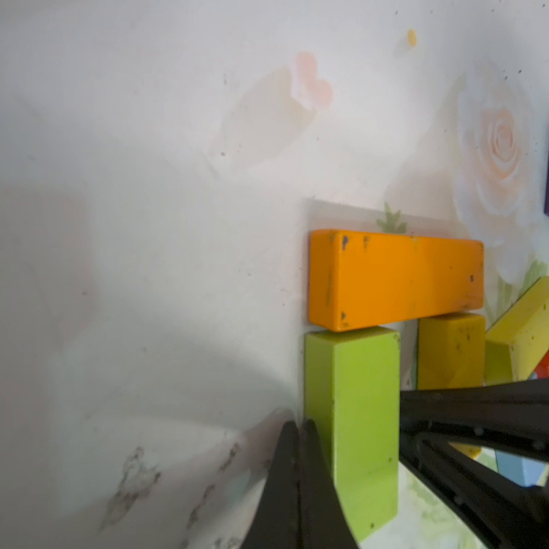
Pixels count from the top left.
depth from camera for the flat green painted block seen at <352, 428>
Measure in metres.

Approximately 0.092 m.

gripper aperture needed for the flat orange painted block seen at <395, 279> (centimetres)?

Something like 2.7 cm.

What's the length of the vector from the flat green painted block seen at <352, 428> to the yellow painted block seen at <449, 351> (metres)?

Looks like 0.055 m.

